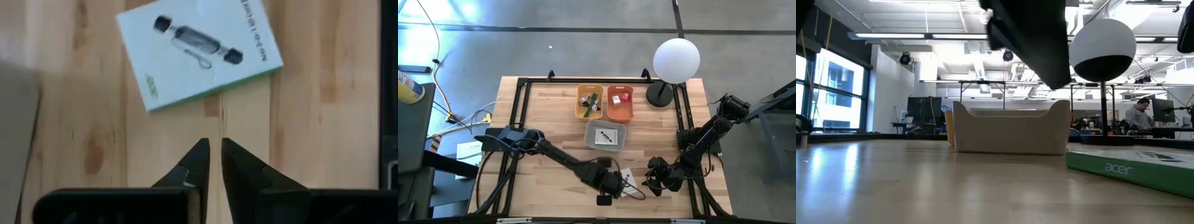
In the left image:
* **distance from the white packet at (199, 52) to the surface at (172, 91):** 39 millimetres
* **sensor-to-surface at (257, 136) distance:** 178 millimetres
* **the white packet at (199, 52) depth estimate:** 167 millimetres
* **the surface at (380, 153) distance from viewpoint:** 175 millimetres
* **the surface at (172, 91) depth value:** 168 millimetres
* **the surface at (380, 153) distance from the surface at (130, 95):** 227 millimetres
